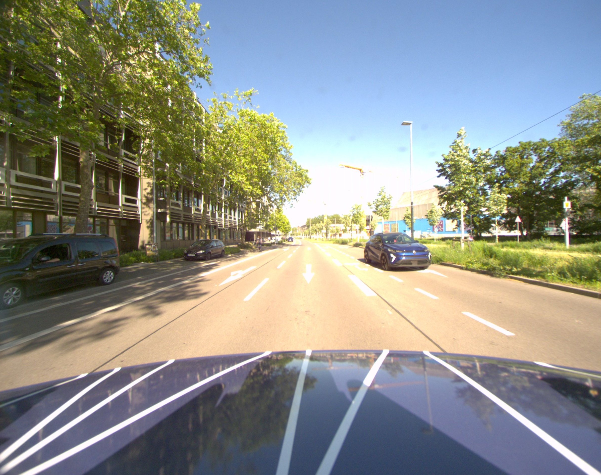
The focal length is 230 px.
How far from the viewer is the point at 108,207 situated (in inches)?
755

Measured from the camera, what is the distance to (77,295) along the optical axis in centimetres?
771

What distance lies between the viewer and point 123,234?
2220 cm

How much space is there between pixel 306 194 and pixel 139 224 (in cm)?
1850

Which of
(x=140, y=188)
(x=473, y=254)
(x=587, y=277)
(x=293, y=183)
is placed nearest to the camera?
(x=587, y=277)

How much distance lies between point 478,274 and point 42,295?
1346 cm

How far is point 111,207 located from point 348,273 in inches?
806

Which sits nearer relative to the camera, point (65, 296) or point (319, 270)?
point (65, 296)

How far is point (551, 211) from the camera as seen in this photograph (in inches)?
1271

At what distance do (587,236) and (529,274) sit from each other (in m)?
40.6

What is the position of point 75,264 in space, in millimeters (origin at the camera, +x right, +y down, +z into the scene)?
(-7007, 846, 7436)

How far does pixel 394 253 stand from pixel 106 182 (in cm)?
2399

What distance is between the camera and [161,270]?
1296cm

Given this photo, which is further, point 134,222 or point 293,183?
point 293,183

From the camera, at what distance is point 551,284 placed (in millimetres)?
5508

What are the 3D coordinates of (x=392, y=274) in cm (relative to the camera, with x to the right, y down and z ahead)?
(367, 148, 899)

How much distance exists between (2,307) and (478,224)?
50490mm

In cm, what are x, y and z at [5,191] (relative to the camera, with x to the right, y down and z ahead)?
(-1573, -244, 1281)

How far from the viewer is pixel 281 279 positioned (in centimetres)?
909

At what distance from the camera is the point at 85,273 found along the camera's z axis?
774 centimetres

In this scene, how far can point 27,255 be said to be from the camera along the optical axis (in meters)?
7.47

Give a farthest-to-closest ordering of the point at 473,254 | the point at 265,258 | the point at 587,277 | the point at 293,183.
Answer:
1. the point at 293,183
2. the point at 265,258
3. the point at 473,254
4. the point at 587,277

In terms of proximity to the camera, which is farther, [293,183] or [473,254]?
[293,183]
